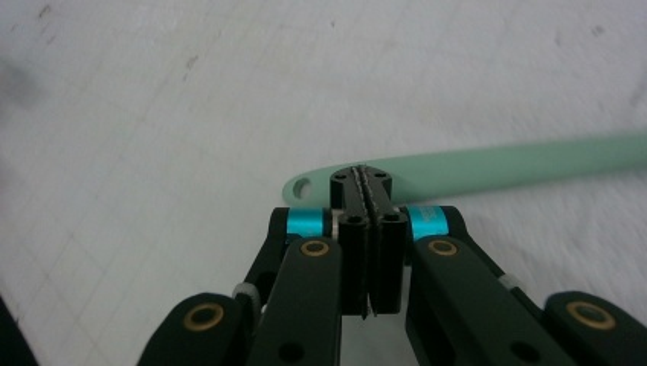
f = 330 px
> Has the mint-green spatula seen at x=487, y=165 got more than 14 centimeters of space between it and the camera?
No
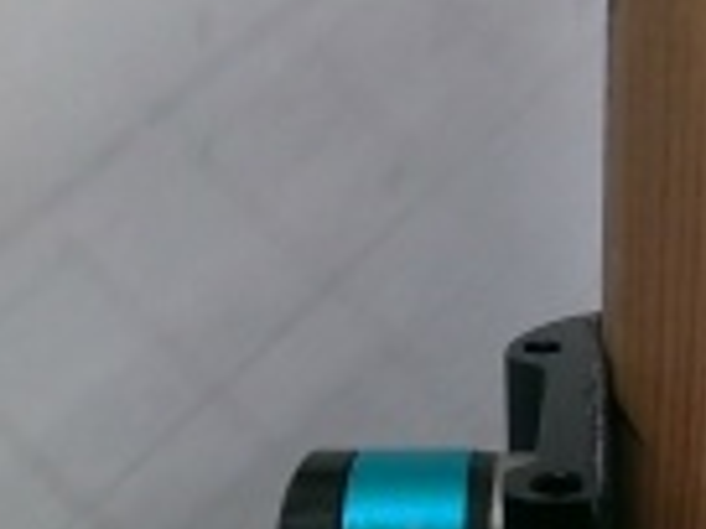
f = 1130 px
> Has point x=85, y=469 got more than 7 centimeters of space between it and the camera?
Yes
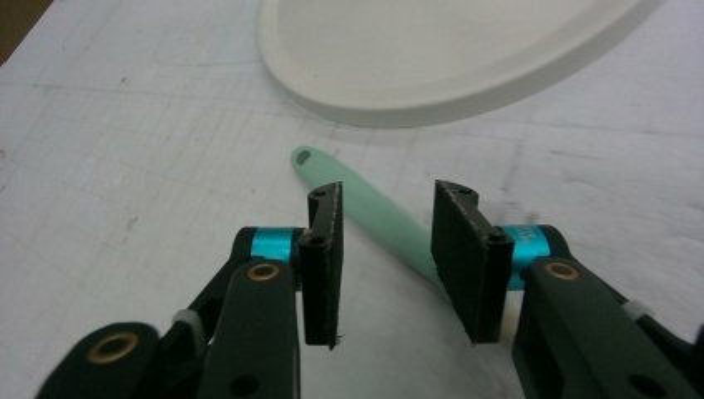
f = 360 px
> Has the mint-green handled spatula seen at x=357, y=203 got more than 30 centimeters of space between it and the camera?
No
